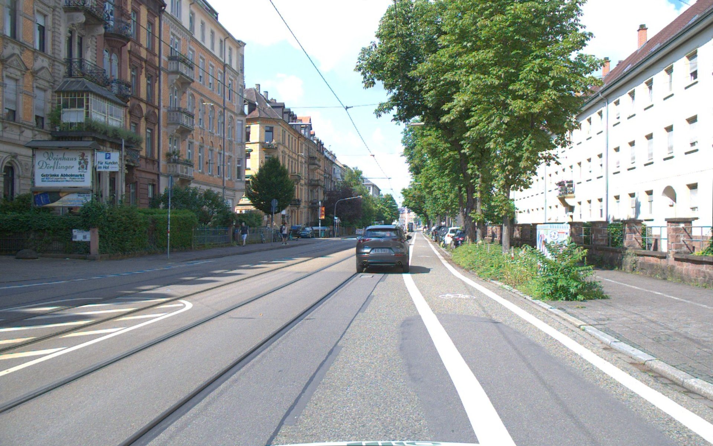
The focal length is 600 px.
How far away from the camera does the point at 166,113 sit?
45.6 metres

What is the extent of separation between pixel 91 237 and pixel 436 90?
637 inches

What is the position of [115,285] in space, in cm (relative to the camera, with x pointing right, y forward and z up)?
(-627, 1522, -159)

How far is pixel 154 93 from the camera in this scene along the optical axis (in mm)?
43743

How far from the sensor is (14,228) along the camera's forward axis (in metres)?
24.8

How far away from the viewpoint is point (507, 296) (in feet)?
44.4

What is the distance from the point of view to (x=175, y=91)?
1871 inches

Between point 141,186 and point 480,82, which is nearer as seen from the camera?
point 480,82

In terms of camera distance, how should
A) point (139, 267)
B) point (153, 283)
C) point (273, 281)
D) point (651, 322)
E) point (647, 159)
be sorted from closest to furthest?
point (651, 322) → point (153, 283) → point (273, 281) → point (139, 267) → point (647, 159)

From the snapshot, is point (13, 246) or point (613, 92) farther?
point (613, 92)

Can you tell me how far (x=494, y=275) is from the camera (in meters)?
17.7

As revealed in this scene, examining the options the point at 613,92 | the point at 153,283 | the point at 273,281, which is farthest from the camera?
the point at 613,92

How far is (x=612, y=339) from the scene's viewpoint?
28.0 ft

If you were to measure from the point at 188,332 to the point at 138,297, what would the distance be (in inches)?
195

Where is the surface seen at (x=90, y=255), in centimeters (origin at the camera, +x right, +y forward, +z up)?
(-1114, 2459, -139)

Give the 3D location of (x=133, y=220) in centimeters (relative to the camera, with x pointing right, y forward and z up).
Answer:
(-1044, 2730, -4)

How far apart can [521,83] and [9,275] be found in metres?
16.6

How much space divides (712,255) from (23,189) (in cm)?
2902

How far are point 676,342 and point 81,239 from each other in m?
22.9

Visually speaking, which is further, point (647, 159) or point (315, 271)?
point (647, 159)

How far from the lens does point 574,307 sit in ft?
38.0

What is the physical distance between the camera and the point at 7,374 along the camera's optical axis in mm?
6181

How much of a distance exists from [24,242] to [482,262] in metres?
18.7
